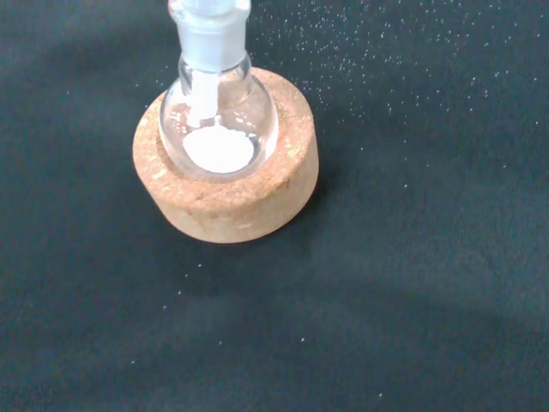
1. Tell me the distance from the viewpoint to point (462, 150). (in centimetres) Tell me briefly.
Seen from the camera, point (462, 150) lies at a depth of 23.6 cm.
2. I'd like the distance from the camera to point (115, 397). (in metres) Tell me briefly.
Point (115, 397) lies at roughly 0.198 m from the camera.
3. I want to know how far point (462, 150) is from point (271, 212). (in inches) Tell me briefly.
The segment joining point (462, 150) and point (271, 212) has a length of 3.6 in.
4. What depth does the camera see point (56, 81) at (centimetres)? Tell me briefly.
The range from the camera to point (56, 81) is 29.5 cm.
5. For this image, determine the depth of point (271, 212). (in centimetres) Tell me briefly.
From the viewpoint of this photo, point (271, 212) is 21.4 cm away.
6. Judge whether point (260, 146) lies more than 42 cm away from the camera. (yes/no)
no
